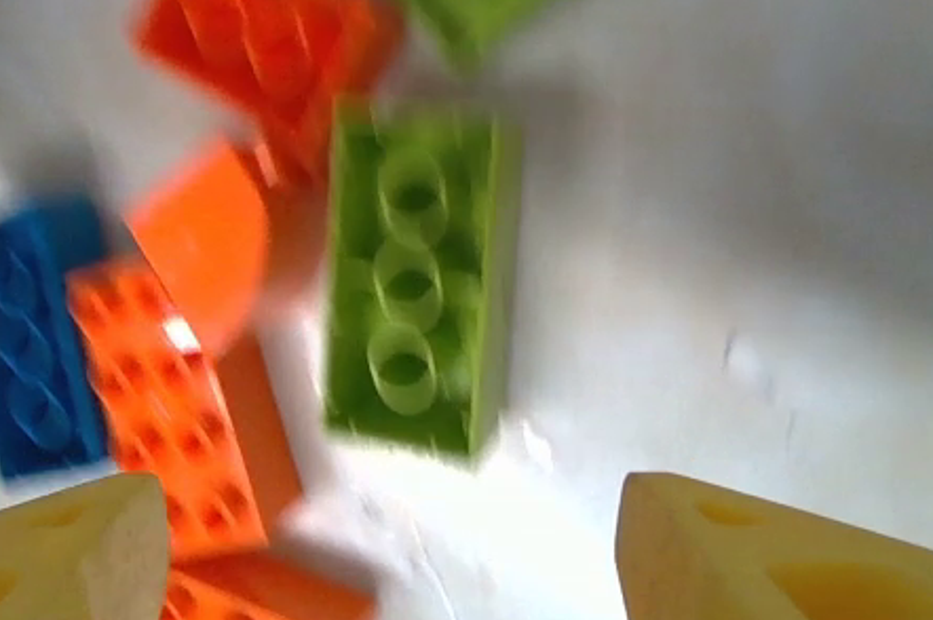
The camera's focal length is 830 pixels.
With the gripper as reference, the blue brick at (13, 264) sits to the left.
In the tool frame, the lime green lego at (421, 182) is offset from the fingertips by 1 centimeter to the right, 1 centimeter up and 7 centimeters forward.
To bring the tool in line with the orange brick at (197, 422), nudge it left.
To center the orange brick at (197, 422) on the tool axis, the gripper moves 4 centimeters left and 5 centimeters down.
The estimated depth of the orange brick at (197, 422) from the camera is 17 centimeters.
